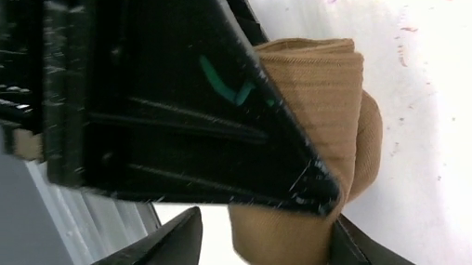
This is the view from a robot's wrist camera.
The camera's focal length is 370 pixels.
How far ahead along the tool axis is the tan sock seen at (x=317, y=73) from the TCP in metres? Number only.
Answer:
0.016
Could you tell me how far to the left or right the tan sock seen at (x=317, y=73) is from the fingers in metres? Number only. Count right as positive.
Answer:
+0.019
